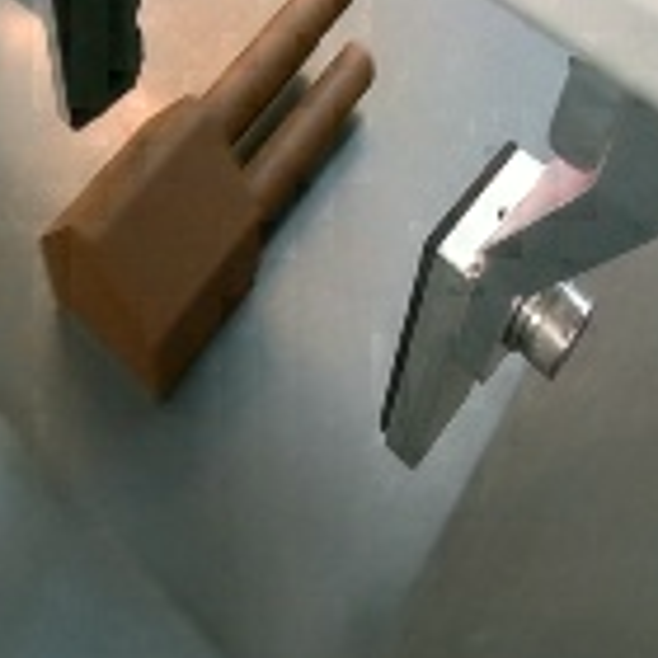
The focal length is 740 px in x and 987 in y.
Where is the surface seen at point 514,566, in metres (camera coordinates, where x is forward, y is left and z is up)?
(0.147, -0.035, -0.034)

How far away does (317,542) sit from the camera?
17.1 centimetres

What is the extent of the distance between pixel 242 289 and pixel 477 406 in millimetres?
63

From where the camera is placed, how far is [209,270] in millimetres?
176

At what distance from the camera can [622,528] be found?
0.451 ft

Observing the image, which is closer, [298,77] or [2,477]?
[2,477]

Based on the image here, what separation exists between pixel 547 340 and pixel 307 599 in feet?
0.249

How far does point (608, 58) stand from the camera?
70 millimetres

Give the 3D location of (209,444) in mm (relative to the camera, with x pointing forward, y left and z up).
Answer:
(179, 30, -21)

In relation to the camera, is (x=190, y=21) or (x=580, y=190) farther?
(x=190, y=21)

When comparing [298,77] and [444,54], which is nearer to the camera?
[298,77]

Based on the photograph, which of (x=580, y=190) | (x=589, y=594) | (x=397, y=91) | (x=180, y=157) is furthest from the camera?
(x=397, y=91)

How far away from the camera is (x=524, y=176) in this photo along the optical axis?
11.5 cm

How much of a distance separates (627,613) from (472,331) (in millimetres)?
44

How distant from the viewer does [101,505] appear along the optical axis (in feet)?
0.553

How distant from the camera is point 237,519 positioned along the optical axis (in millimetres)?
171

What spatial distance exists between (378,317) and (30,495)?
0.097m

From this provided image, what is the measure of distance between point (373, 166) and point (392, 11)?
0.175ft

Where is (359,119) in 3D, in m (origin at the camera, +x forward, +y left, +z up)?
(0.230, -0.009, 0.048)

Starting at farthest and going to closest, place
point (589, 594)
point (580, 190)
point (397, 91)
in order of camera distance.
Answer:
point (397, 91)
point (589, 594)
point (580, 190)

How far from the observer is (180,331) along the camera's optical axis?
172mm

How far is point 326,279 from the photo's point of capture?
0.670ft
